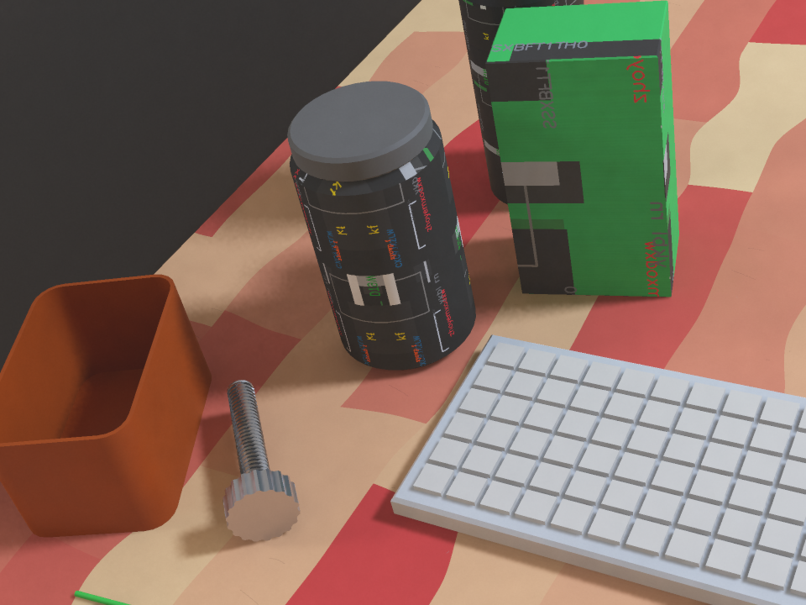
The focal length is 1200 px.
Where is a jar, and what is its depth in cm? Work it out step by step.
Position in the image: (383, 223)
Endpoints: (352, 84), (409, 369)
Size in pixels = √((409 - 352)² + (369 - 84)²) = 291 px
Actual size ≈ 16.6 cm
Distance from the camera = focal length × actual size / size in pixels = 1200 × 16.6 / 291 = 68.5 cm
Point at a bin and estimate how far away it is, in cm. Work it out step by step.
Position in the image: (92, 393)
Endpoints: (105, 280), (105, 533)
Size in pixels = 533 - 280 = 253 px
Actual size ≈ 14.9 cm
Distance from the camera = focal length × actual size / size in pixels = 1200 × 14.9 / 253 = 70.7 cm
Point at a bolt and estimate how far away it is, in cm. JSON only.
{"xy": [257, 487], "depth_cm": 60.6}
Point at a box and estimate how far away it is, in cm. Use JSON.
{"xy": [588, 146], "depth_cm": 65.3}
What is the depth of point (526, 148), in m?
0.66
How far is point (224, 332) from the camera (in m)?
0.76
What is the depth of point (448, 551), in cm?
60.1
